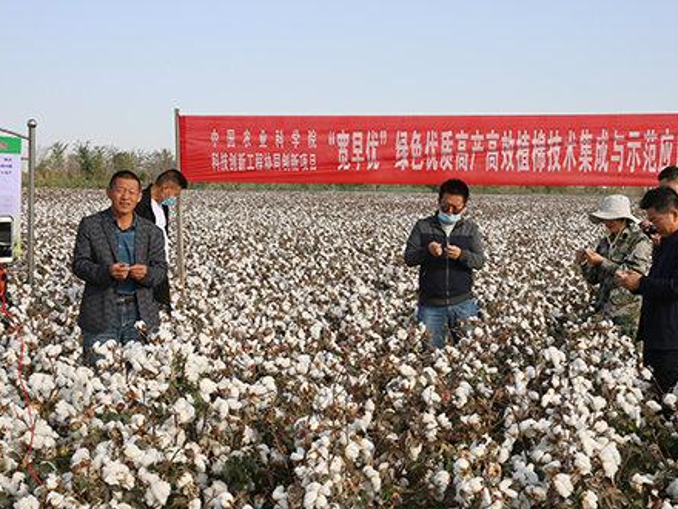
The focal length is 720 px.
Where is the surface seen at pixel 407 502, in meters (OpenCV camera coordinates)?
(0.35, 1.25, 3.57)

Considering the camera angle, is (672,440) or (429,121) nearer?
(672,440)

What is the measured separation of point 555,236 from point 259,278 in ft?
34.2

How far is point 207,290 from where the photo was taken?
9.95m

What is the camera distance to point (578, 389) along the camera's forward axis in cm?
388

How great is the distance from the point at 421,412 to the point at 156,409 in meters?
1.55

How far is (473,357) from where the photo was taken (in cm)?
520

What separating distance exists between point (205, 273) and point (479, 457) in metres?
8.23

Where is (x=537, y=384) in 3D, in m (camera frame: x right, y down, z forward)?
(1.30, 0.85, 4.60)

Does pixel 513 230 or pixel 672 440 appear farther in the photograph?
pixel 513 230

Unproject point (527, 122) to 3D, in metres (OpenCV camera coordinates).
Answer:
(2.64, -1.84, 9.96)

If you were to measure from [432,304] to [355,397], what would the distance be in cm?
197

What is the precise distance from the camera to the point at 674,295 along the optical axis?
4.44m

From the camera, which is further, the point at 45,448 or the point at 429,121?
the point at 429,121

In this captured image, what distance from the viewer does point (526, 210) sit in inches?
1213

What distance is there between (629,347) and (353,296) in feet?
12.3

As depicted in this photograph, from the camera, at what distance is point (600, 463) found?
10.5ft

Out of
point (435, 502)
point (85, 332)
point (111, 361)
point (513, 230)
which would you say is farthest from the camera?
point (513, 230)

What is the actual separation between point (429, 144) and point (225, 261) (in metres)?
4.20

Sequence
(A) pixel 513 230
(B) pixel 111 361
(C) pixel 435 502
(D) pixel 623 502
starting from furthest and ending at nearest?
(A) pixel 513 230
(B) pixel 111 361
(C) pixel 435 502
(D) pixel 623 502

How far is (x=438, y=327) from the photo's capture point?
619 cm

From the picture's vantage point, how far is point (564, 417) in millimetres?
3592

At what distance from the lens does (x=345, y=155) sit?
1036 cm
